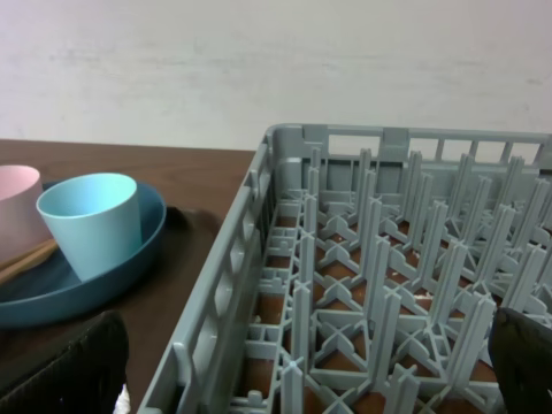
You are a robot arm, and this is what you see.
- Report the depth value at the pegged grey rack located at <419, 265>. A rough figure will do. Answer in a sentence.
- The pegged grey rack located at <419, 265> appears at a camera distance of 0.34 meters.
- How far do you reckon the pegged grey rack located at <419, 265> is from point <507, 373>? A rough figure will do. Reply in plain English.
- Straight-line distance, the pegged grey rack located at <419, 265> to point <507, 373>: 0.26 meters.
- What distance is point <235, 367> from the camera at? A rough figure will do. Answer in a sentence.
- In this image, the depth of point <235, 367> is roughly 0.25 meters.
